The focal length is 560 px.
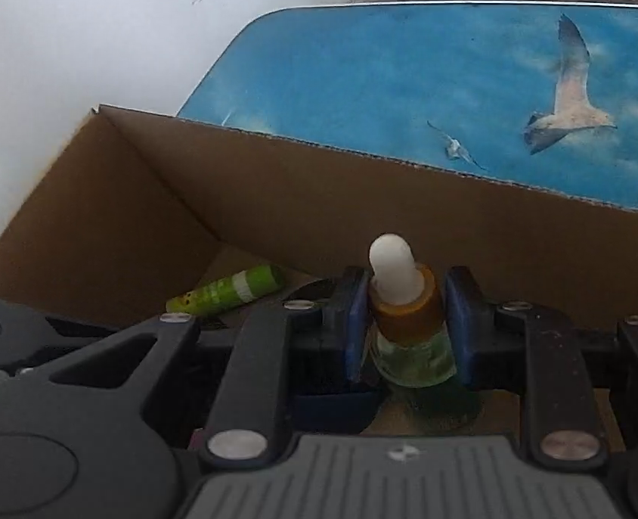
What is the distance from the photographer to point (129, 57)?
87.7 centimetres

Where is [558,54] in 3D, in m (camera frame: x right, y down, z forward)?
(0.138, -0.117, 0.292)

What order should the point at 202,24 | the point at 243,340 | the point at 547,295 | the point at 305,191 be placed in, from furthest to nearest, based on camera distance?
1. the point at 202,24
2. the point at 305,191
3. the point at 547,295
4. the point at 243,340

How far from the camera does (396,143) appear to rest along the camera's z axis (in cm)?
31.4

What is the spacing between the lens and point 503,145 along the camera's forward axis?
0.280m

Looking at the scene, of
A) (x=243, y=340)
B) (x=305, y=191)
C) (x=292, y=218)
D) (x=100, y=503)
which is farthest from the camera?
(x=292, y=218)

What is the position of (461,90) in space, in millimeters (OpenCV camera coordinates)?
(83, -98, 312)

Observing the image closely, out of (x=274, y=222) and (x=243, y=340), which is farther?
(x=274, y=222)

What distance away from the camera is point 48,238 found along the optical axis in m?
0.245

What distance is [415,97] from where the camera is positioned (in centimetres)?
32.5

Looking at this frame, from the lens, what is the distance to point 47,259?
248 millimetres

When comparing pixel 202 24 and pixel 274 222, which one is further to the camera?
pixel 202 24

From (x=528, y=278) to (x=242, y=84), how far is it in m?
0.305

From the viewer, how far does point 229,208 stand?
0.858 feet

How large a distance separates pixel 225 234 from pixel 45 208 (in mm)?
99

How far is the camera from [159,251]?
0.970ft

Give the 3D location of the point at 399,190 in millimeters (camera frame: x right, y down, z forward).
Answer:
(23, -20, 163)

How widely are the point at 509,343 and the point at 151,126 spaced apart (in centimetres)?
18.3

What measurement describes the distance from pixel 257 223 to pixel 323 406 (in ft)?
0.285

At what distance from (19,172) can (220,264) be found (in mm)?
656

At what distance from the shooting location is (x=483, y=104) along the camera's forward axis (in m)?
0.299

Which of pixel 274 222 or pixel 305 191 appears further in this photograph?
pixel 274 222

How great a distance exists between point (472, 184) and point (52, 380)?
10.8 centimetres
